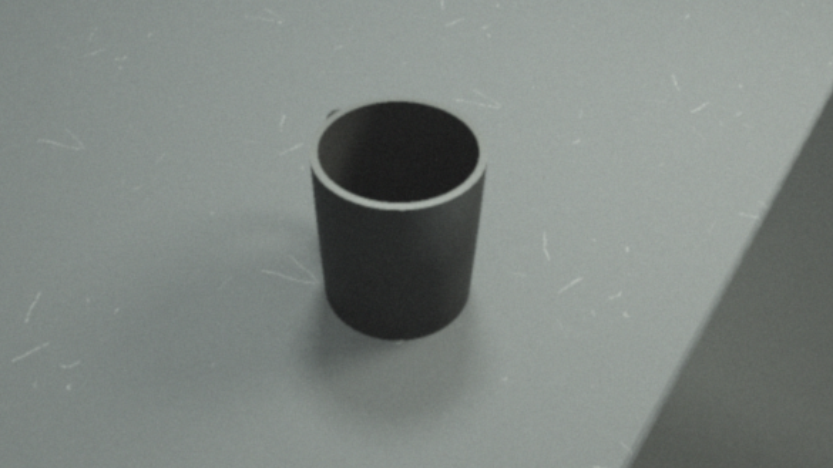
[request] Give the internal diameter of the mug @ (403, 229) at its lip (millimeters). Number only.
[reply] 79
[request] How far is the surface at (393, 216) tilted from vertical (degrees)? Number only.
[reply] 1
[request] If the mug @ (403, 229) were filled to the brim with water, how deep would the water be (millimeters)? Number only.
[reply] 95
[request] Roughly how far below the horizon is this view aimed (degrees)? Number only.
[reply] 45
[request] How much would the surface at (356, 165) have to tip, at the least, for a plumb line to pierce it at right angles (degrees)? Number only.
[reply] 89
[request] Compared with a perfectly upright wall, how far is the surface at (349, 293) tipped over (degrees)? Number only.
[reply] 2
